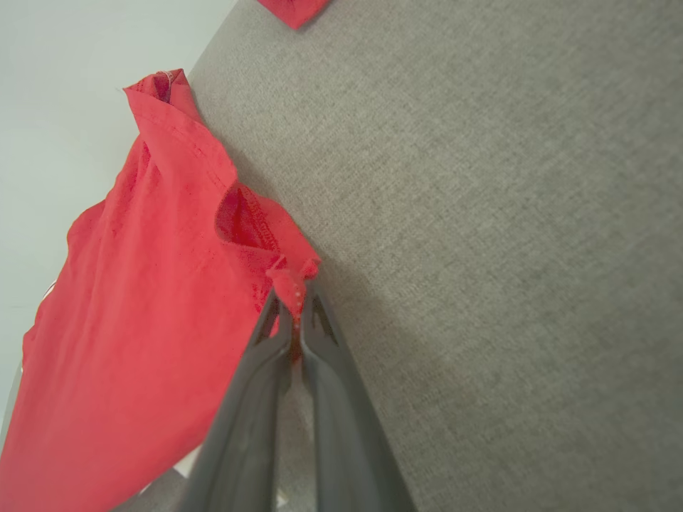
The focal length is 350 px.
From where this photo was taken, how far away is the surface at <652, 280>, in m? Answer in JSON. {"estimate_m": 0.08}
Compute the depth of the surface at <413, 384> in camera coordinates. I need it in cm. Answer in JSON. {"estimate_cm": 11}
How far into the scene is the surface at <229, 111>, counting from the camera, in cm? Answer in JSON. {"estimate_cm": 23}
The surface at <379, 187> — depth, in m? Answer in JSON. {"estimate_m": 0.13}
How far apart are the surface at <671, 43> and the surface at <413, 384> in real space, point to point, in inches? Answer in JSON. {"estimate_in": 4}
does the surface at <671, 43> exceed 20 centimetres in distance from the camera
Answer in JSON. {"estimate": false}
